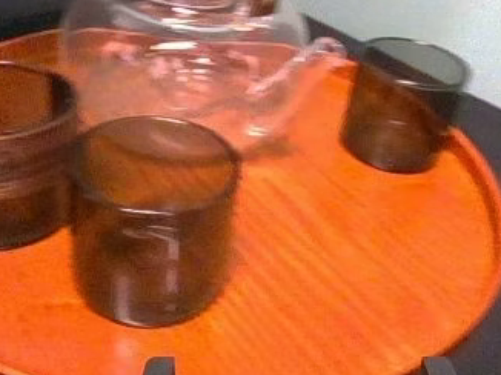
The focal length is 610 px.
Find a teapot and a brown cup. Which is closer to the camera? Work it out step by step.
Teapot: pixel (175, 34), depth ≈ 30.1 cm
Brown cup: pixel (155, 177), depth ≈ 26.9 cm
Depths: 26.9 < 30.1
Closer: brown cup
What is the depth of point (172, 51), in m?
0.301
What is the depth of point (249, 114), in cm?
31.7
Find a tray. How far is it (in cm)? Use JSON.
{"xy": [368, 269], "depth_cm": 28.7}
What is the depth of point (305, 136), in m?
0.382
